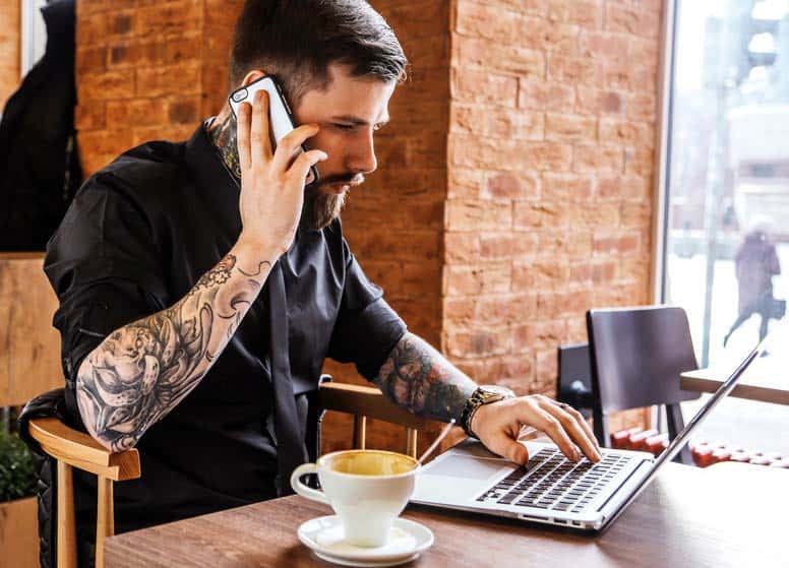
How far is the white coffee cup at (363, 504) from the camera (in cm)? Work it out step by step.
Edge pixels: (290, 483), (415, 483)
Physical span ≈ 10.7 cm
Apparent span = 415 − 290 = 125 px
Focal length ≈ 930 px
Distance from the camera = focal length × physical span / apparent span = 930 × 10.7 / 125 = 79.6 cm
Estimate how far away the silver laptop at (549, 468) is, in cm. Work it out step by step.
Edge pixels: (410, 497), (732, 390)
Physical span ≈ 36.6 cm
Apparent span = √((732 − 410)² + (497 − 390)²) = 339 px
Distance from the camera = focal length × physical span / apparent span = 930 × 36.6 / 339 = 100.4 cm
